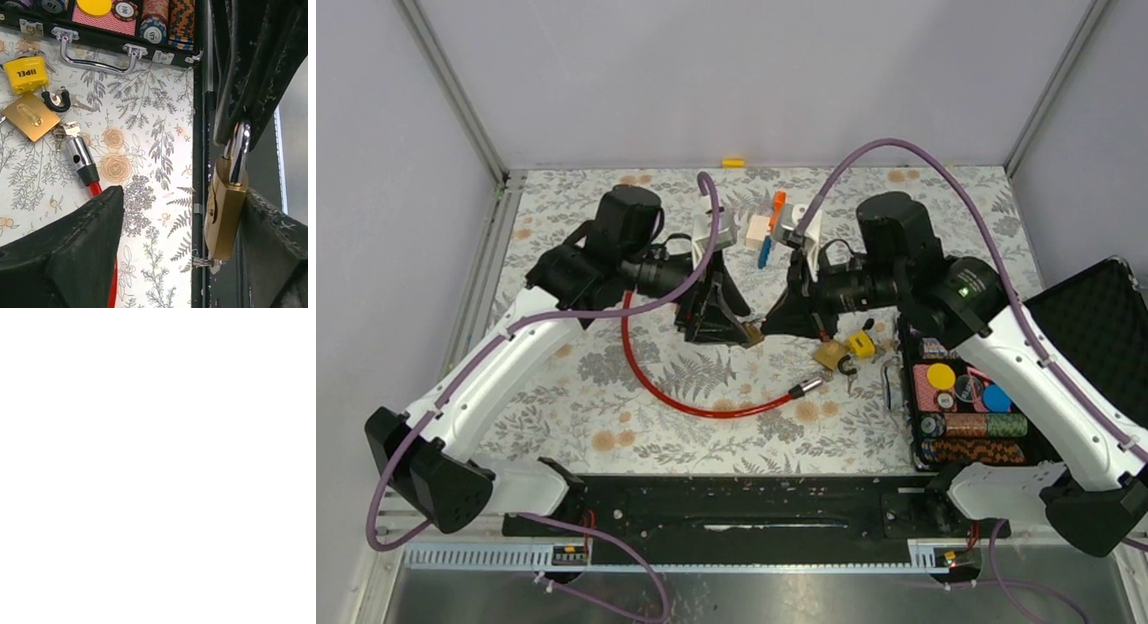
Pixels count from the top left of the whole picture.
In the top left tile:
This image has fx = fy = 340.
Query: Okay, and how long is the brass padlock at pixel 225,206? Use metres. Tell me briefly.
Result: Measured end to end, the brass padlock at pixel 225,206 is approximately 0.05 m.
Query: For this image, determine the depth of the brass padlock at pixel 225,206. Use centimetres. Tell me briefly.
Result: The brass padlock at pixel 225,206 has a depth from the camera of 12 cm.
